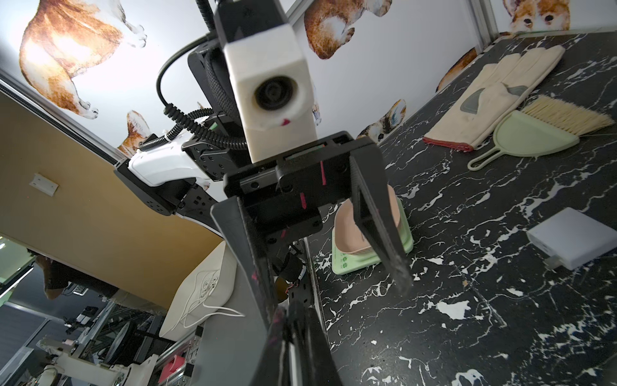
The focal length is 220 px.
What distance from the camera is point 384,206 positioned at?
11.9 centimetres

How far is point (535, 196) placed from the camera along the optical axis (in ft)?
1.052

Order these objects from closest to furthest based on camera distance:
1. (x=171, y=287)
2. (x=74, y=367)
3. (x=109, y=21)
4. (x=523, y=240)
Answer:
1. (x=523, y=240)
2. (x=109, y=21)
3. (x=74, y=367)
4. (x=171, y=287)

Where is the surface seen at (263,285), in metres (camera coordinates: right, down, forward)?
(-0.019, 0.043, 0.110)

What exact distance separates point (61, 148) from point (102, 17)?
1.678ft

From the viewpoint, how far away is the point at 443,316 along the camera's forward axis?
0.316 m

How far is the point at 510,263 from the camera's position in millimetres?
298

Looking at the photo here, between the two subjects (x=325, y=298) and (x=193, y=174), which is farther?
(x=325, y=298)

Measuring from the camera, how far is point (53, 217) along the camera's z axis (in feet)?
2.946

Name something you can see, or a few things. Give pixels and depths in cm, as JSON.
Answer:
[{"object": "green dustpan", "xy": [534, 140], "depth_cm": 36.0}]

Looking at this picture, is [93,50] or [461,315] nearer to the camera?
[461,315]

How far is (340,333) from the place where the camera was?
1.351 feet

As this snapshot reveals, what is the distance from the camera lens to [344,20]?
0.583 metres

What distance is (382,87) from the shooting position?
2.217ft

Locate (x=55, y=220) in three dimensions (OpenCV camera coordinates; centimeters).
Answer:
(-102.6, 9.5, 90.3)

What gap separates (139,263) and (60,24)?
909mm

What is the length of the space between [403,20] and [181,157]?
26.64 inches

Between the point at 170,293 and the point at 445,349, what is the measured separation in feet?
4.276
